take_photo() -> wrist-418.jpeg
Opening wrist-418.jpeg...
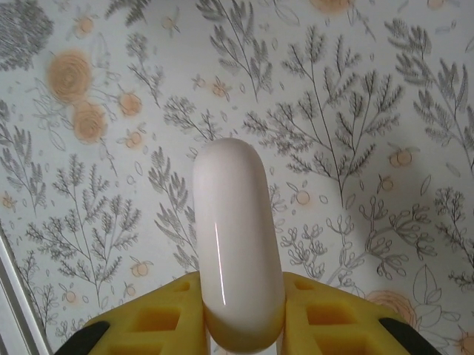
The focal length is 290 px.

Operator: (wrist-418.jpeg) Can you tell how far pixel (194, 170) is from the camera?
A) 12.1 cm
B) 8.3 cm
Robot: B
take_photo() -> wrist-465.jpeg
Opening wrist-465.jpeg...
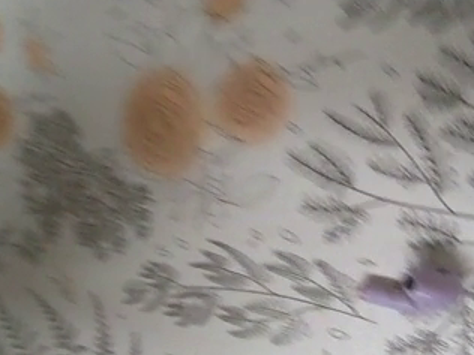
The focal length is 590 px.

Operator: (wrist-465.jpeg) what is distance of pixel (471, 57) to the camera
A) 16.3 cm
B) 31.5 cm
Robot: A
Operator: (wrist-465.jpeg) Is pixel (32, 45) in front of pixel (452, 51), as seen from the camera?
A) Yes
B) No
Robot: B
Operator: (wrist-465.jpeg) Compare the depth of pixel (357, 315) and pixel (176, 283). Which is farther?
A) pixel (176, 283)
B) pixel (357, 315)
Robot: A
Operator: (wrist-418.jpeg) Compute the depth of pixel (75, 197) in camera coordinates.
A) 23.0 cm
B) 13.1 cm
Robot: A
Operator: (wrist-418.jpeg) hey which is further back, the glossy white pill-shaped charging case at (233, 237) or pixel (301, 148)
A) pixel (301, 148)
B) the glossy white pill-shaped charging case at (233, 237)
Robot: A
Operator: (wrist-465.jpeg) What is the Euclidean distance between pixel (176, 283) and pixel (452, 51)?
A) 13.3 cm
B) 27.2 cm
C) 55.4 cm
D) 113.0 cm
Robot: A
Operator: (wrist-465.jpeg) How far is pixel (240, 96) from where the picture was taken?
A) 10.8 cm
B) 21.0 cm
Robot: B
